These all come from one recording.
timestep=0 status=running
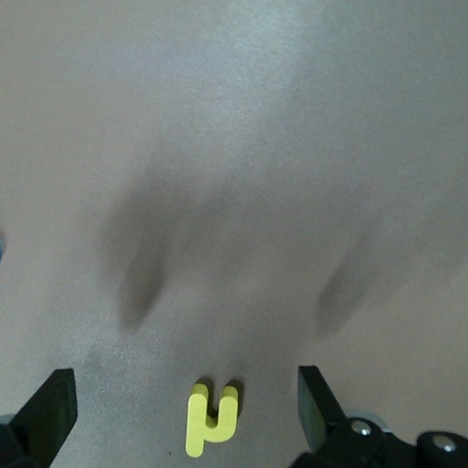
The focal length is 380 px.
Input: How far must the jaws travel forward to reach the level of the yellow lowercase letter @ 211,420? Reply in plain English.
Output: The along-axis distance from the fingertips to the yellow lowercase letter @ 211,420 works out to 1.1 centimetres.
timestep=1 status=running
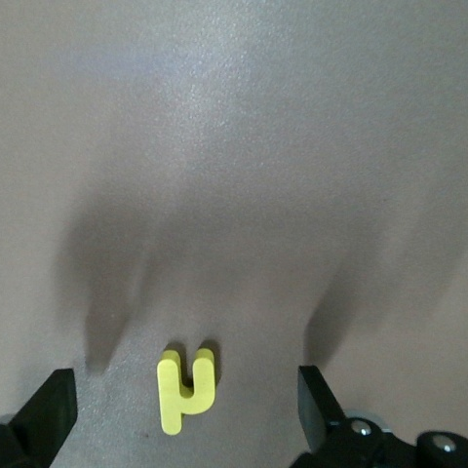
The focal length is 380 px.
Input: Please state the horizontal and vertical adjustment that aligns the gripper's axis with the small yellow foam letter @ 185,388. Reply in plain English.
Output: Pointing the fingers straight at the small yellow foam letter @ 185,388 calls for a shift of 0.1 centimetres left and 0.3 centimetres down.
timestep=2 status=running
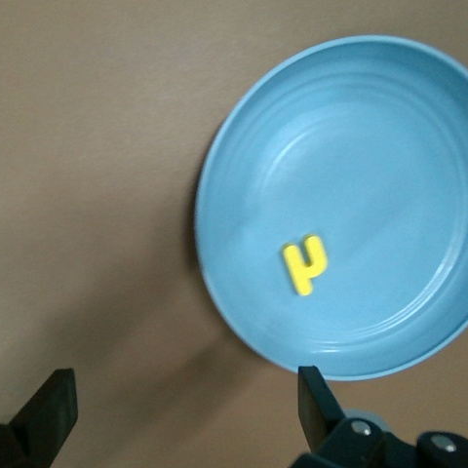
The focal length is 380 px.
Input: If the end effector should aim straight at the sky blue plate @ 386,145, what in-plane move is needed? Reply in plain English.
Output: To line the gripper up with the sky blue plate @ 386,145, it should move 11.8 centimetres right and 10.6 centimetres up.
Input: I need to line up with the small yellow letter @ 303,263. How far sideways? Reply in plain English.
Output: The sideways correction needed to align the end effector with the small yellow letter @ 303,263 is 6.7 centimetres right.
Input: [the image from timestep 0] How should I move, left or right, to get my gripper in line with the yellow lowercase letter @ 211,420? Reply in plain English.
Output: Measured against the claw, the yellow lowercase letter @ 211,420 lies right.
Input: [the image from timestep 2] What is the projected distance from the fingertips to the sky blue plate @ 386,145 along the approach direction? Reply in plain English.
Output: Along the tool axis, the sky blue plate @ 386,145 sits beyond the tool tip by 7.7 centimetres.
